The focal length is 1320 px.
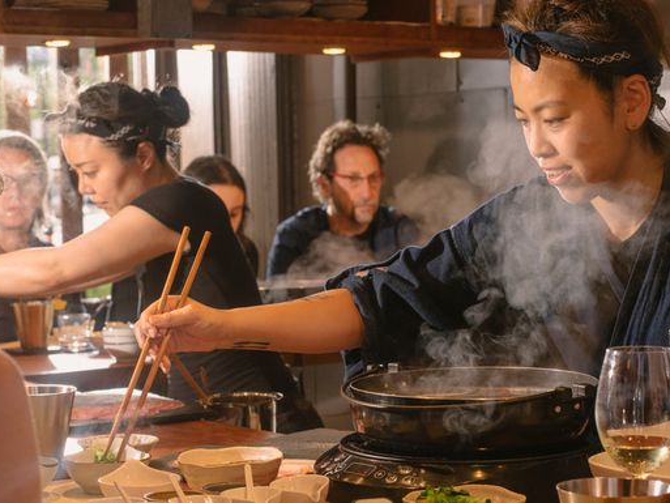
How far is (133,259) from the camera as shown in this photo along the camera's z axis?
12.5 feet

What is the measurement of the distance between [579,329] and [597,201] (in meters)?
0.26

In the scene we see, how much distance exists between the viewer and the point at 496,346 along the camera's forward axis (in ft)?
8.96

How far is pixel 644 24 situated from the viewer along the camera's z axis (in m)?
2.49

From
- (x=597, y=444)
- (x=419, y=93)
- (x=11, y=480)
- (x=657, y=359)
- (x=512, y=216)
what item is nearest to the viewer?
(x=11, y=480)

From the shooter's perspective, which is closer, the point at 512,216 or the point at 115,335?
the point at 512,216

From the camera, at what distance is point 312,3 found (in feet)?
15.7

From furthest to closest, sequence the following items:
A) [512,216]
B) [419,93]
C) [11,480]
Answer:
[419,93] → [512,216] → [11,480]

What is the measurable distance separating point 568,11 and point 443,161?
5.01 metres

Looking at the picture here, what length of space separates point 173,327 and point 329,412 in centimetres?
403

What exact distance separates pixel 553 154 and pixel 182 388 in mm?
1495

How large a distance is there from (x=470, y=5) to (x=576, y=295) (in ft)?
9.04

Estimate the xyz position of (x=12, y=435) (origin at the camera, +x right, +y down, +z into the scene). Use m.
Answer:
(-0.29, 0.17, 1.18)

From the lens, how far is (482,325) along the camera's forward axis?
2.73m

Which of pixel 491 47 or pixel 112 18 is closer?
pixel 112 18

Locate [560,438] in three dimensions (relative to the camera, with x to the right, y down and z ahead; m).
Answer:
(0.35, 0.29, 2.07)

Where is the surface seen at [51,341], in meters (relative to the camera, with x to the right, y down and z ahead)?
(-1.05, 0.33, 4.88)

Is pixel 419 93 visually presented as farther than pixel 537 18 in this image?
Yes

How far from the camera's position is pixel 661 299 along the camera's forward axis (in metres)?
2.41

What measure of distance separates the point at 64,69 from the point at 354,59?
5.05 feet

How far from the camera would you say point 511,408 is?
2003mm

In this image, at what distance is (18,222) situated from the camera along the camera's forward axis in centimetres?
569

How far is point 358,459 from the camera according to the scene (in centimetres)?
210
